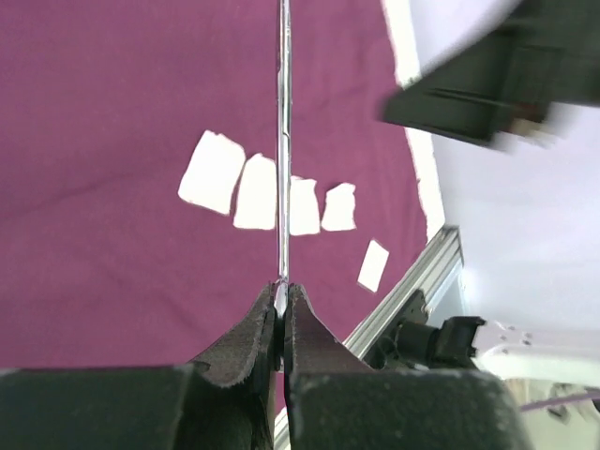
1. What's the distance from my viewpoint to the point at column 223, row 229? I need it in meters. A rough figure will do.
0.35 meters
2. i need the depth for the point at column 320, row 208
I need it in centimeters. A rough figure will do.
45 centimeters
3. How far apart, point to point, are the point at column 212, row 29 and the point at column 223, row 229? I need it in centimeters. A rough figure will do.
18 centimeters
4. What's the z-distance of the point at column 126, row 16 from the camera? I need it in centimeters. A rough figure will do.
28 centimeters
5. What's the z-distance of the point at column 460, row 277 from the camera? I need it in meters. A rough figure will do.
0.80 meters
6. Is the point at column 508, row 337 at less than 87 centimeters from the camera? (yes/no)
yes
